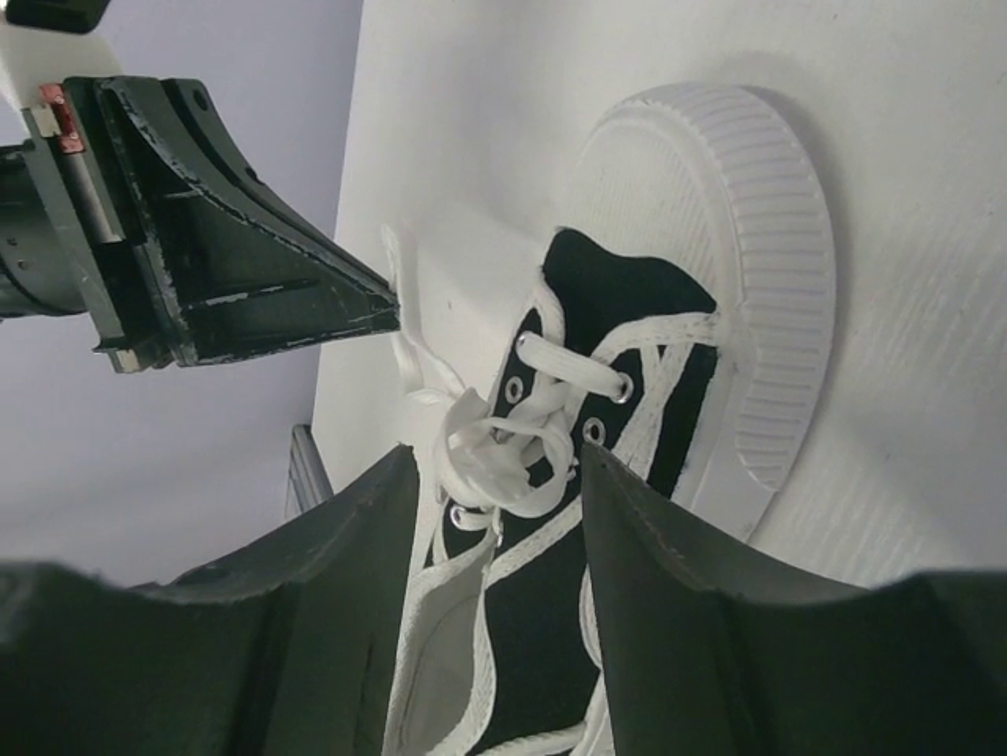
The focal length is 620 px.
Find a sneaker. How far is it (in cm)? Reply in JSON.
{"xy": [672, 342], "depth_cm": 15.4}
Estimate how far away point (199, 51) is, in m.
0.55
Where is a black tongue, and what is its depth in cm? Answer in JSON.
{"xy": [606, 290], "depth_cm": 17.8}
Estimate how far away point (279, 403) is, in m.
0.76
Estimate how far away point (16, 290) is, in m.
0.22
